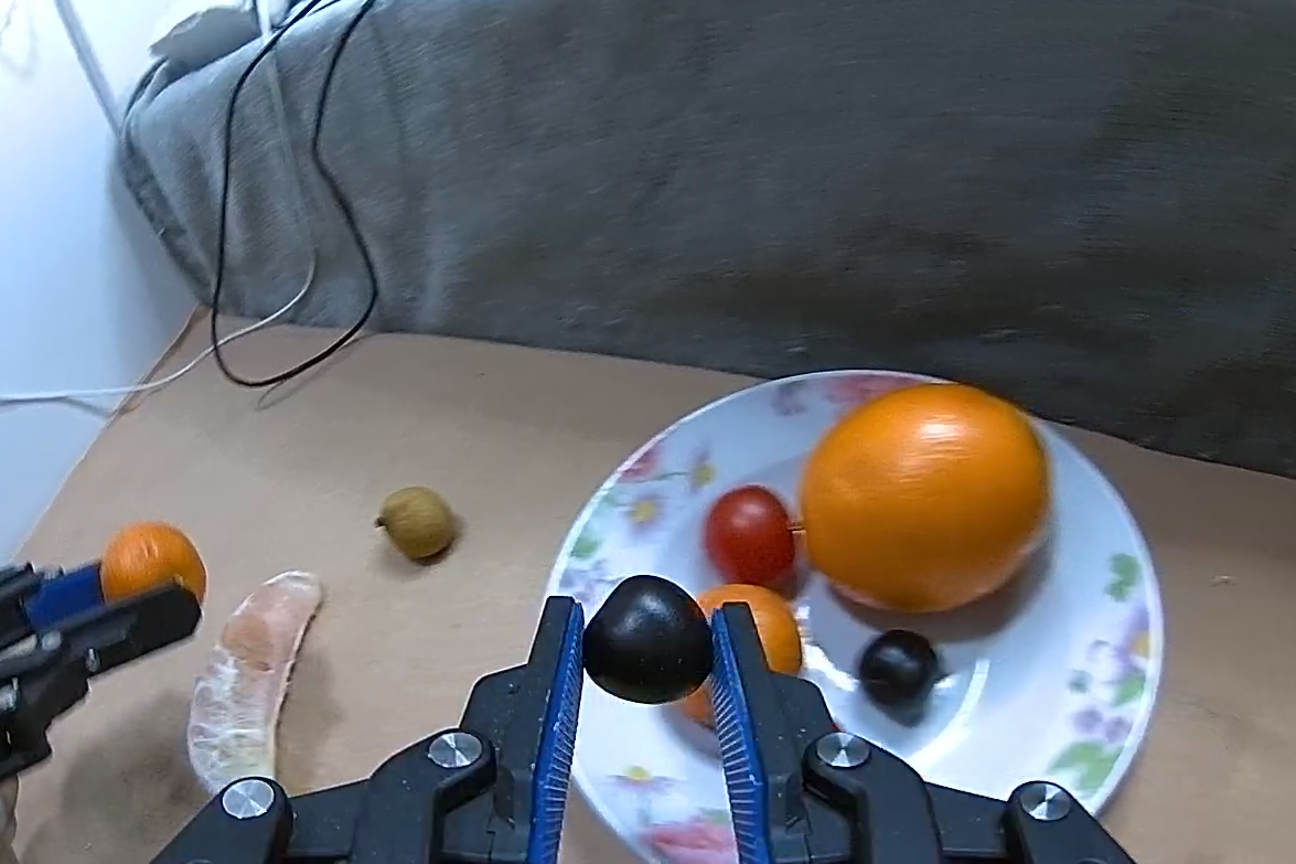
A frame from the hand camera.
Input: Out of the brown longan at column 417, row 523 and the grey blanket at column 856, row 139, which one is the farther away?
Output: The more distant is the brown longan.
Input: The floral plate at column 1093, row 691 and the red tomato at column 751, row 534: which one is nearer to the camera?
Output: Going with the floral plate.
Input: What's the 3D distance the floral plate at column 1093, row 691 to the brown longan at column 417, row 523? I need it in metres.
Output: Around 0.233 metres.
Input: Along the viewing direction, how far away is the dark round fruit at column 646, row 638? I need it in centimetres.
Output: Its depth is about 11.4 centimetres.
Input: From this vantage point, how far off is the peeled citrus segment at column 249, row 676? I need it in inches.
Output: 8.7 inches, roughly.
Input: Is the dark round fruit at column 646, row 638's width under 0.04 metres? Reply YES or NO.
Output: YES.
